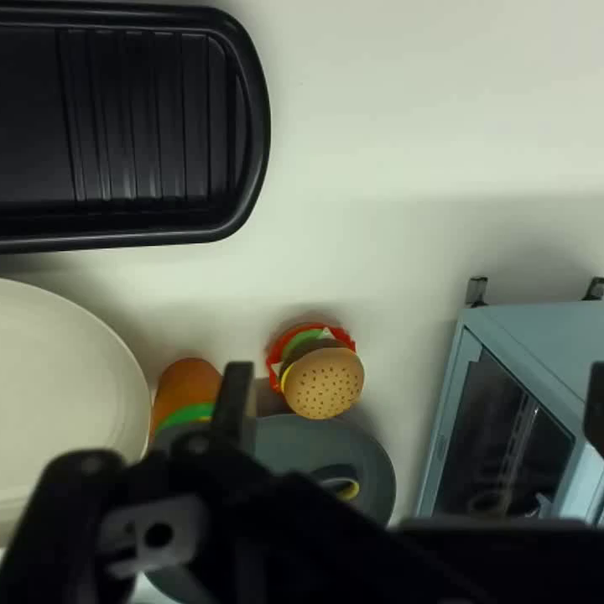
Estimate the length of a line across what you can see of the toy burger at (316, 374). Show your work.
Real span ~ 7.8 cm
Edges: (299, 326), (331, 416)
Apparent span = sqrt((331 - 299)**2 + (416 - 326)**2) = 96 px
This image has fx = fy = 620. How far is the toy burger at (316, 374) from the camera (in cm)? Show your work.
Distance from the camera = focal length * real span / apparent span = 620 * 7.8 / 96 = 50.4 cm
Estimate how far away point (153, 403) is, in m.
0.514
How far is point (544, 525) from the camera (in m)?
0.098
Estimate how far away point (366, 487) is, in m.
0.617
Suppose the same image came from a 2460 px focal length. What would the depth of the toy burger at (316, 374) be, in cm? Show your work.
Distance from the camera = focal length * real span / apparent span = 2460 * 7.8 / 96 = 199.9 cm
